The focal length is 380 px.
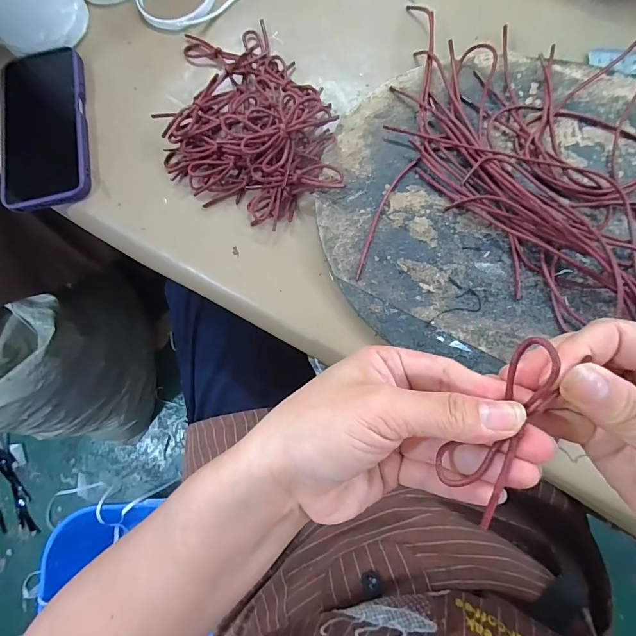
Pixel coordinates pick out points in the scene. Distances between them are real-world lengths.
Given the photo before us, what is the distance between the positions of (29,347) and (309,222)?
0.623 m

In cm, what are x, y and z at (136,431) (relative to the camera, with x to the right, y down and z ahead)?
(-46.9, 29.2, 96.9)

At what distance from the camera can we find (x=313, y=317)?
0.306 metres

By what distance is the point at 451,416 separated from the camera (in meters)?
0.152

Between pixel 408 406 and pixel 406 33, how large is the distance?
355 mm

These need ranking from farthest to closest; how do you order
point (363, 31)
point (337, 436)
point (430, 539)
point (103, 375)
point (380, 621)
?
point (103, 375) → point (363, 31) → point (430, 539) → point (380, 621) → point (337, 436)

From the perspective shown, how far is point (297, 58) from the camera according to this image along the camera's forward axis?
350 mm

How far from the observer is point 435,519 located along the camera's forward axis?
0.315m

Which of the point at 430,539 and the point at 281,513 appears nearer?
the point at 281,513

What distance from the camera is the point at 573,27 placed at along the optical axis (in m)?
0.329

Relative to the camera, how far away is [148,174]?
0.338 m

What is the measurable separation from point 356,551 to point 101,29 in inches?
21.30

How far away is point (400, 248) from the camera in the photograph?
296 millimetres

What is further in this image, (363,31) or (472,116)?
(363,31)

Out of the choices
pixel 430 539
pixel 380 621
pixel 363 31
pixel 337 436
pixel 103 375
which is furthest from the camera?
pixel 103 375

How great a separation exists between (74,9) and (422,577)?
0.582 meters

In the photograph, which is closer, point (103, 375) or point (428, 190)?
point (428, 190)

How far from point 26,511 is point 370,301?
114.5cm

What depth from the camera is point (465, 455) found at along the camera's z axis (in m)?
0.166

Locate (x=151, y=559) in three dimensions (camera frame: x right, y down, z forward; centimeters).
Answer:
(-7.8, 11.3, 17.5)

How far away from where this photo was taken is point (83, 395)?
2.527 feet

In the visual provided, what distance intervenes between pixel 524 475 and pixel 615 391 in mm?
49

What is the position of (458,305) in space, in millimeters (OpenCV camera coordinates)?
(106, -9, 285)
